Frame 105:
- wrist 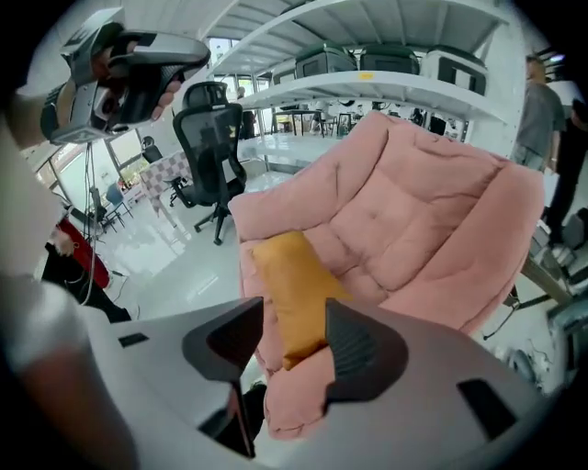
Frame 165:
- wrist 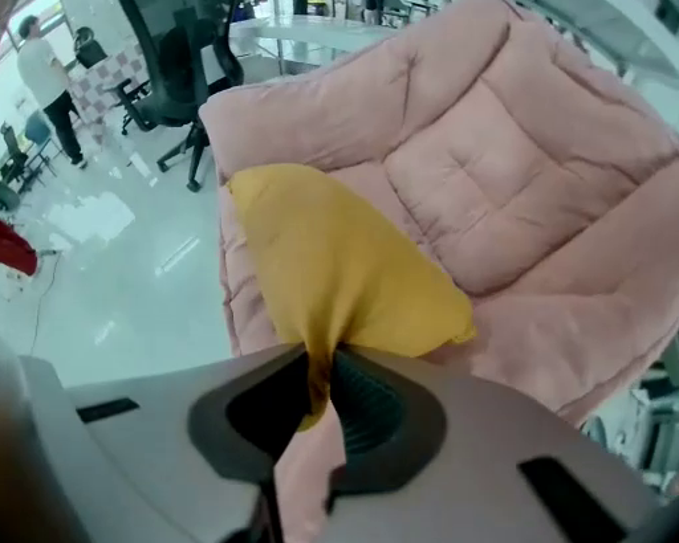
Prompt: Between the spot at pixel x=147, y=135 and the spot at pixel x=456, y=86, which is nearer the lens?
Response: The spot at pixel x=456, y=86

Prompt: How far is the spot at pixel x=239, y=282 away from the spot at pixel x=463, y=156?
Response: 0.477 m

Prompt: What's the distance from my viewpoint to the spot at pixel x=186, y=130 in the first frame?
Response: 0.587 m

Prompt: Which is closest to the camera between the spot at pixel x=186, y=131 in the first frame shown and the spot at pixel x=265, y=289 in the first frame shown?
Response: The spot at pixel x=265, y=289 in the first frame shown

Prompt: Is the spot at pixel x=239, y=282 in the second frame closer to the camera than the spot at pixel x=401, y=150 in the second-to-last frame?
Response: Yes

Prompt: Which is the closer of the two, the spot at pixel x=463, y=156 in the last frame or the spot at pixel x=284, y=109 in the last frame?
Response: The spot at pixel x=284, y=109 in the last frame

